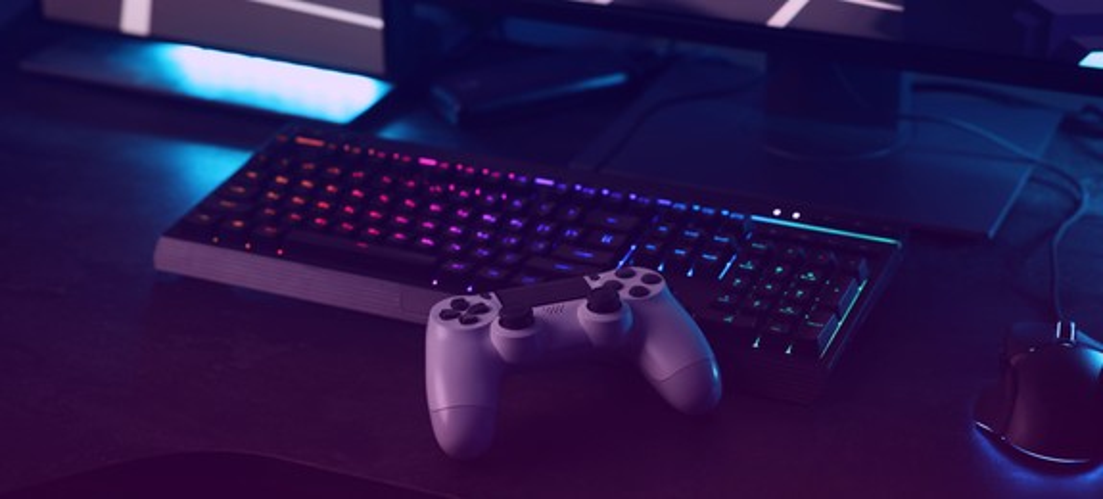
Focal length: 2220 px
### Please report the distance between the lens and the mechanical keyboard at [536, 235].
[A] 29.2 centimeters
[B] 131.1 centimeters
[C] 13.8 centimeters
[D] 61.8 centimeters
[B]

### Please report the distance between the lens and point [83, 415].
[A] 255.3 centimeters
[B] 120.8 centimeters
[B]

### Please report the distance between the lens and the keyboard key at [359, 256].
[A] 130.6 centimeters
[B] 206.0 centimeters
[A]

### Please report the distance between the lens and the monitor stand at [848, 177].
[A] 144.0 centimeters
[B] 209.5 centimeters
[A]

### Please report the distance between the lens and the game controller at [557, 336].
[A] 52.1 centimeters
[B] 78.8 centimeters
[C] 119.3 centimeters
[C]

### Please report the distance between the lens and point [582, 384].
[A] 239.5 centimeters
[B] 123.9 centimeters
[B]

